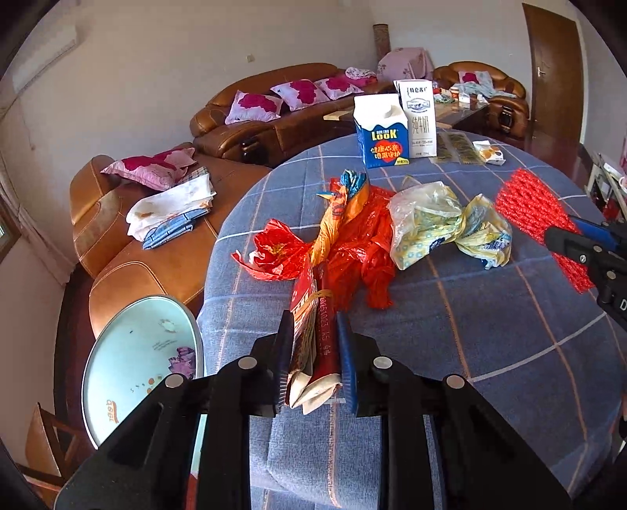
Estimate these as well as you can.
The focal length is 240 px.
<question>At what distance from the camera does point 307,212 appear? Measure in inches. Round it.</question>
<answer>11in</answer>
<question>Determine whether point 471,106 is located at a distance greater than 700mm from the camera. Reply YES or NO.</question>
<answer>YES</answer>
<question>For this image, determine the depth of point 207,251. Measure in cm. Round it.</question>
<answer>74cm</answer>
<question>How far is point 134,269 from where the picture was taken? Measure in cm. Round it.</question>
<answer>70cm</answer>
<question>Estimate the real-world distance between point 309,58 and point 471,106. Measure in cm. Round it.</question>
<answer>223cm</answer>
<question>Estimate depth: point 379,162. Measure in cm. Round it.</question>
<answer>34cm</answer>
